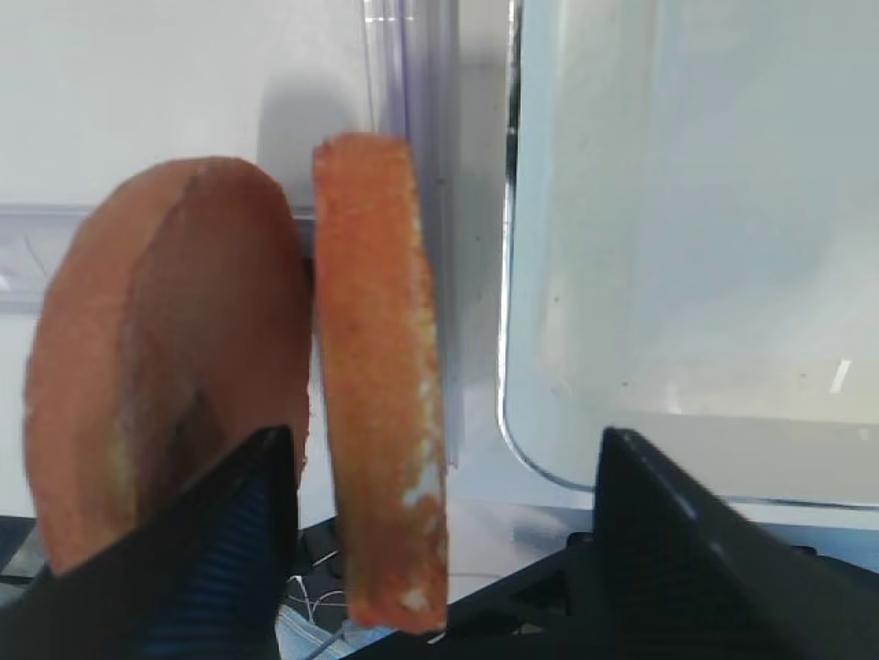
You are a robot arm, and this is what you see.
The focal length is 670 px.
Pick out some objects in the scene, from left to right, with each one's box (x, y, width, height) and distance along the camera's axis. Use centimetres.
clear plastic tray: [0, 0, 460, 461]; 17.1 cm
orange curved object: [25, 158, 287, 414]; 11.2 cm
orange curved object: [313, 135, 135, 497]; 9.2 cm
clear plastic tray: [499, 0, 380, 507]; 17.3 cm

